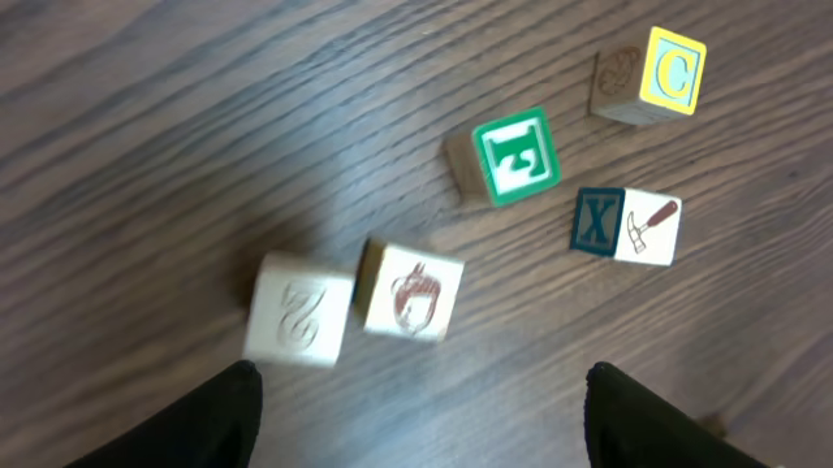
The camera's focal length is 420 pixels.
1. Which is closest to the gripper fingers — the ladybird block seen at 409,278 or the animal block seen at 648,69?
It's the ladybird block.
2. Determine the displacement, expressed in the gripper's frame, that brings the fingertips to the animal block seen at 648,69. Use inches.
You'd move 3.6 inches to the right, 2.3 inches up and 4.2 inches forward.
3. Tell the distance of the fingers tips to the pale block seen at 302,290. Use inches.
About 2.2 inches.
